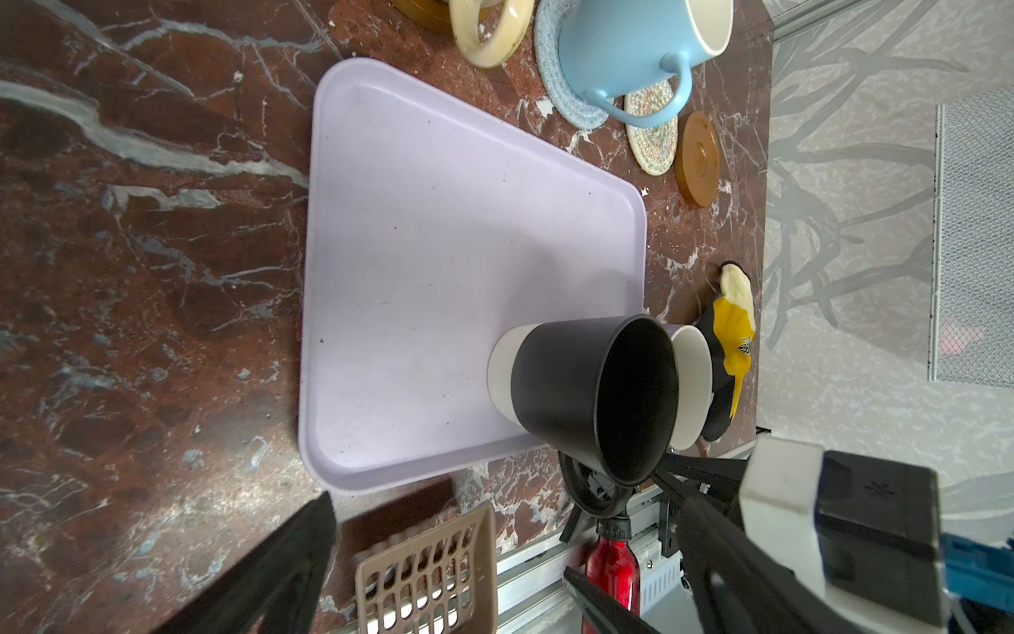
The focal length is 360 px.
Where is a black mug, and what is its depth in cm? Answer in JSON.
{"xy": [582, 379], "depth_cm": 18.1}
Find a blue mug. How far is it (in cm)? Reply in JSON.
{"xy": [628, 43], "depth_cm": 24.5}
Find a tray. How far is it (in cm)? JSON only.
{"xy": [470, 234], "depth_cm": 24.7}
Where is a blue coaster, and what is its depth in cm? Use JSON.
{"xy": [586, 117], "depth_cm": 31.7}
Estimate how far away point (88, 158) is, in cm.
13.9
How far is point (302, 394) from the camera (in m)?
0.176
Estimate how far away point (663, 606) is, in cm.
42.3
